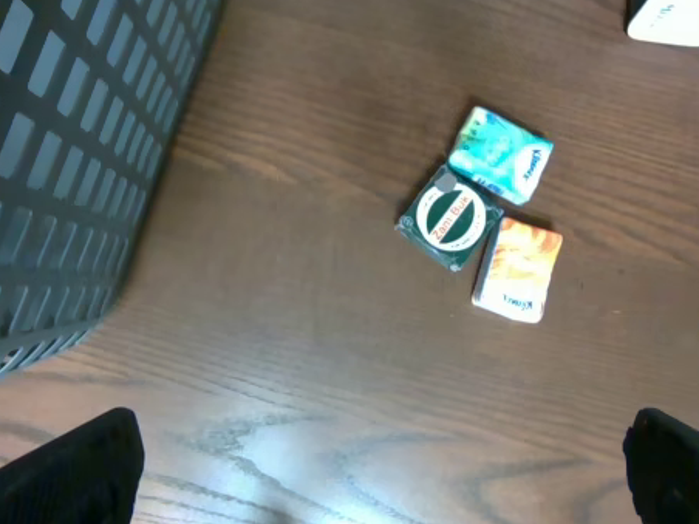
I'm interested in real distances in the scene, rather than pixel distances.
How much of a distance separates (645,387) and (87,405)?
0.460 m

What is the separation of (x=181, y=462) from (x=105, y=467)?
352 mm

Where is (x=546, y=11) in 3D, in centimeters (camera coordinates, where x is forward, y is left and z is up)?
(44.1, -17.8, 22.7)

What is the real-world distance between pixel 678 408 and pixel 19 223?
488 mm

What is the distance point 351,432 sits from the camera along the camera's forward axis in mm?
407

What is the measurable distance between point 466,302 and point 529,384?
0.087m

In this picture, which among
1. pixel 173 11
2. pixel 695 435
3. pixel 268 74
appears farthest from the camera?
pixel 268 74

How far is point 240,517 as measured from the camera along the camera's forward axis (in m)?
0.400

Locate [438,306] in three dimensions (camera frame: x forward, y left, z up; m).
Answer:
(0.417, -0.075, -0.037)

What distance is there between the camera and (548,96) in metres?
0.434

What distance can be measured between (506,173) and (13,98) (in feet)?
1.056

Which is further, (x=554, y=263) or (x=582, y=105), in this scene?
(x=582, y=105)

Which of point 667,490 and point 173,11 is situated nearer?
point 667,490

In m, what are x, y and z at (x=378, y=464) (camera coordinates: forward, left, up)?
(0.406, -0.024, -0.164)

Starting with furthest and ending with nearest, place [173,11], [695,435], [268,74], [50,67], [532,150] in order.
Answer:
[268,74] > [532,150] > [173,11] > [50,67] > [695,435]

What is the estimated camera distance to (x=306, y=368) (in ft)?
1.348

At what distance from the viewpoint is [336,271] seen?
41.7cm

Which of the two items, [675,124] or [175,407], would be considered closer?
[175,407]

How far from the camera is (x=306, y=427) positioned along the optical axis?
407 mm

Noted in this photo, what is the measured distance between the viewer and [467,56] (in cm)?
43.6

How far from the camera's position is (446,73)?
0.434 m

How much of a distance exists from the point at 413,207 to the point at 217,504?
28.1 cm

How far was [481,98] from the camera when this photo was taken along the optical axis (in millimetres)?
433
